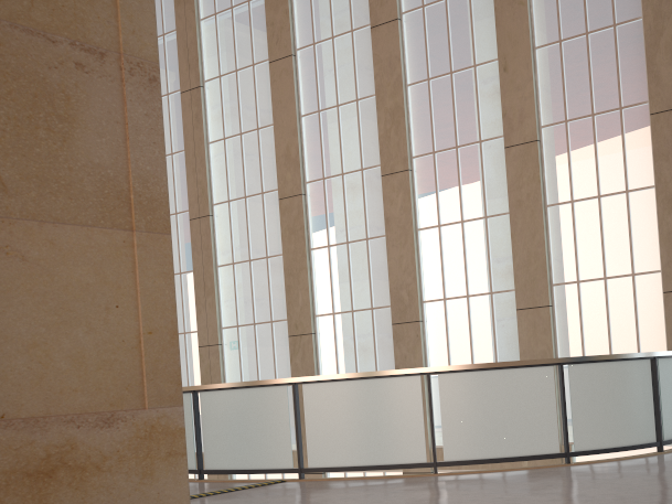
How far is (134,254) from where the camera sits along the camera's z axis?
37.9 feet

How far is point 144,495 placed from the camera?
1106 centimetres

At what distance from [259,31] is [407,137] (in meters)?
5.76

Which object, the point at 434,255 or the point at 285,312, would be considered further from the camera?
the point at 285,312

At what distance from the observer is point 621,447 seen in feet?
51.9

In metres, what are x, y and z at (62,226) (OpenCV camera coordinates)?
(-2.95, -0.25, 10.87)

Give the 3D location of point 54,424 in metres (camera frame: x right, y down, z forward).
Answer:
(-2.96, 1.82, 10.33)

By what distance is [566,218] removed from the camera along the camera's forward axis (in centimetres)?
2040

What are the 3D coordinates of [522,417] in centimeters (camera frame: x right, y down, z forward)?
(303, 268, 1556)

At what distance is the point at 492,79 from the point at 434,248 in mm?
3898

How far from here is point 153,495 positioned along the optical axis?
11171 mm

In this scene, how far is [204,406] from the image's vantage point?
58.8ft

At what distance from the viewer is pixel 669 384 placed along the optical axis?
663 inches

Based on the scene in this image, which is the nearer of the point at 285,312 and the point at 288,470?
the point at 288,470

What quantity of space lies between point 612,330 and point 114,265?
1166 cm

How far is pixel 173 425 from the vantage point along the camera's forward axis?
11.6 m

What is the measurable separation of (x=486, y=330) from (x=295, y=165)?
22.5ft

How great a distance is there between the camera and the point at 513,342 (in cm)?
2097

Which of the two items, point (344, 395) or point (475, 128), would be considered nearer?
point (344, 395)

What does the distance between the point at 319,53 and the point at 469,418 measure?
12.3m

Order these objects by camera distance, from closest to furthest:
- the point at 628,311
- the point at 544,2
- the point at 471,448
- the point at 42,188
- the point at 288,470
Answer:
the point at 42,188 < the point at 471,448 < the point at 288,470 < the point at 628,311 < the point at 544,2

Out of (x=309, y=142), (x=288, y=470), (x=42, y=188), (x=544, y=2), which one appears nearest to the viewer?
(x=42, y=188)

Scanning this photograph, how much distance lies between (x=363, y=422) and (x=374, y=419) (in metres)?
0.20
